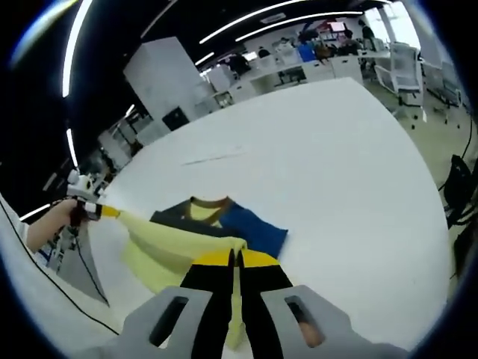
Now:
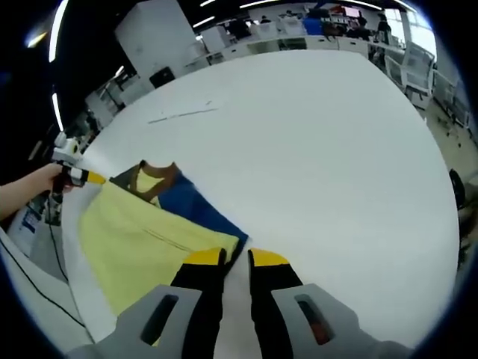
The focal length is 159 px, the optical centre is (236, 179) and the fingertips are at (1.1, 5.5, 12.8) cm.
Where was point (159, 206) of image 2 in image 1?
[221, 227]
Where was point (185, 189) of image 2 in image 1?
[242, 213]
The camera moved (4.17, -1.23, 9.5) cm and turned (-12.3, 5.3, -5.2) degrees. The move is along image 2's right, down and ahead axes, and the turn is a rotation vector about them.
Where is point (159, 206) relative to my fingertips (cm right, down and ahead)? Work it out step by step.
Same point in image 1: (221, 227)
Lens distortion: too large to triangulate
Depth: about 18.1 cm
Right of the camera: about -9.7 cm
Down from the camera: about 3.3 cm
Offset = (right, down, depth) - fingertips = (-9.7, 3.3, 18.1) - (1.1, 5.5, 12.8) = (-10.8, -2.2, 5.3) cm
Between the fingers? no
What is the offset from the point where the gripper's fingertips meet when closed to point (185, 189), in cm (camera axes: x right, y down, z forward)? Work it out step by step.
Same point in image 1: (242, 213)
Lens distortion: small
Corrected for the turn = (242, 213) rotated by (12.3, -5.3, 5.2) degrees = (226, 178)
Shift in x = 226 - 185 = 41 px
Pixels from centre = 226 - 236 = -10 px
Depth = (focal length * move right - pixels from centre * move ahead) / shift = (159 * 4.17 - (-10) * 9.5) / 41 = (663.03 - (-95)) / 41 = 758.03 / 41 = 18.5 cm
Right of the camera: about -6.2 cm
Down from the camera: about 1.2 cm
Offset = (right, down, depth) - fingertips = (-6.2, 1.2, 18.5) - (1.1, 5.5, 12.8) = (-7.3, -4.3, 5.7) cm
Between the fingers? no
